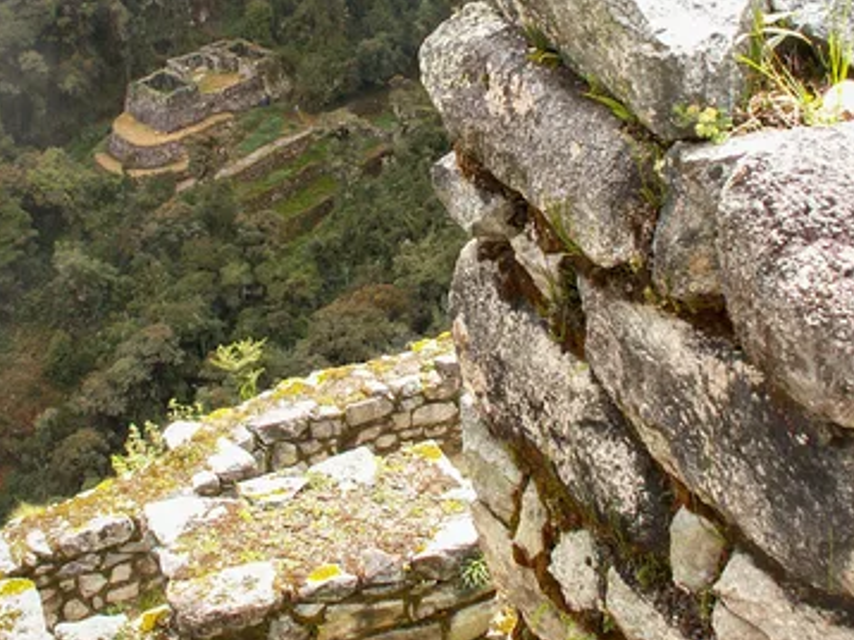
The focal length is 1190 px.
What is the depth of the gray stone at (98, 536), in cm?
569.5
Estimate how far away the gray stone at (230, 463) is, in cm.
583.2
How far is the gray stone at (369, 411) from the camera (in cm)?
641.8
